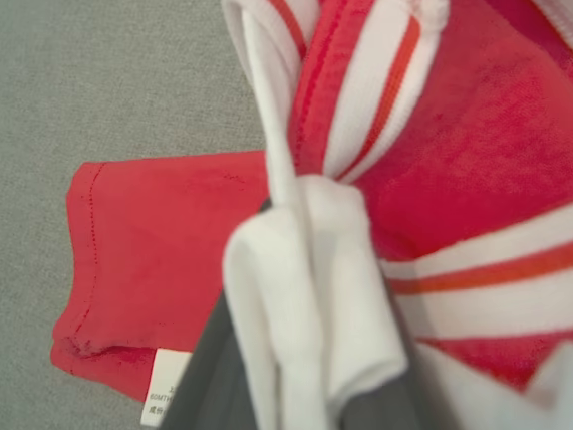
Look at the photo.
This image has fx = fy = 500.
Q: What's the depth to the spot at (43, 213)? No need to be exact. Use a full sentence.
A: Along the camera's viewing axis, the spot at (43, 213) is 30 cm out.
Q: What's the depth to the spot at (86, 73)? No need to be exact. Use a full sentence.
A: Along the camera's viewing axis, the spot at (86, 73) is 31 cm out.
Q: What's the depth to the spot at (22, 342)? No need to be exact. Use a full sentence.
A: Along the camera's viewing axis, the spot at (22, 342) is 28 cm out.
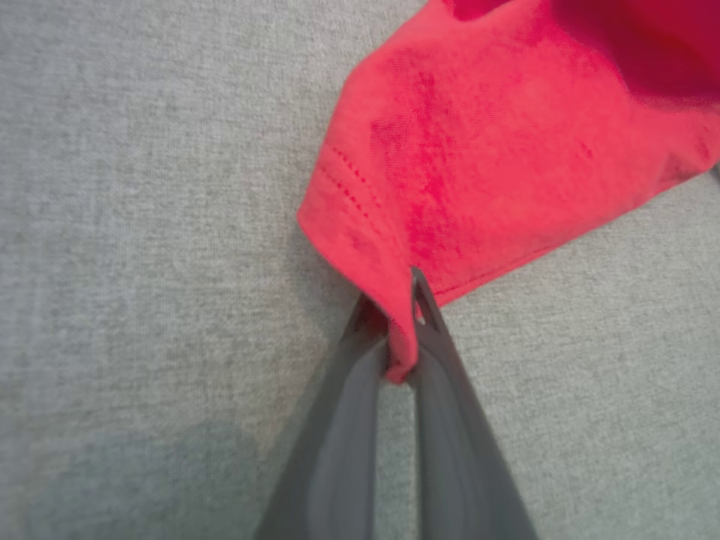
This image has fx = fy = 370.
Q: What's the depth to the spot at (205, 118)? No need to be exact. Use a full sentence.
A: Along the camera's viewing axis, the spot at (205, 118) is 10 cm out.
Q: What's the depth to the spot at (74, 355)? No need to be exact. Use a full sentence.
A: Along the camera's viewing axis, the spot at (74, 355) is 7 cm out.
Q: What's the depth to the spot at (142, 366)? No need to be exact. Use a full sentence.
A: Along the camera's viewing axis, the spot at (142, 366) is 8 cm out.
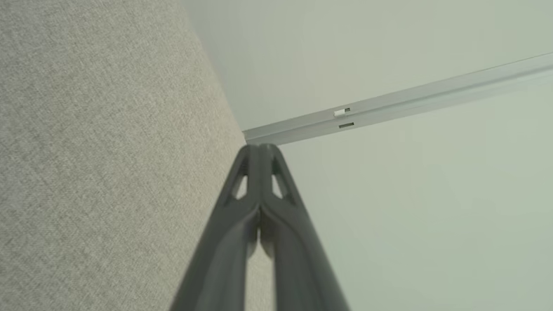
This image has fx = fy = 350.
Q: What's the depth to the spot at (132, 182)? No need to be exact. Use a full sentence.
A: Along the camera's viewing axis, the spot at (132, 182) is 20 cm out.
Q: What's the depth to the spot at (548, 281)? No need to be exact. Use a full sentence.
A: Along the camera's viewing axis, the spot at (548, 281) is 93 cm out.
Q: What's the depth to the spot at (57, 106)? No need to be exact. Use a full sentence.
A: Along the camera's viewing axis, the spot at (57, 106) is 16 cm out.
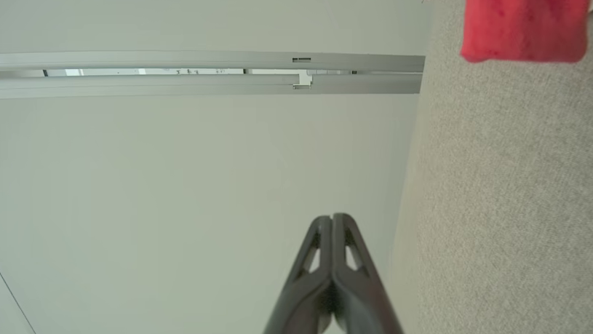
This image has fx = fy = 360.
Q: What's the depth to the spot at (268, 69)? No need to be exact. Use a full sentence.
A: Along the camera's viewing axis, the spot at (268, 69) is 64 cm out.
Q: What's the depth to the spot at (55, 46)? No need to be exact. Use a full sentence.
A: Along the camera's viewing axis, the spot at (55, 46) is 63 cm out.
Q: What's the depth to the spot at (329, 160)? No need to be exact. Use a full sentence.
A: Along the camera's viewing axis, the spot at (329, 160) is 72 cm out.
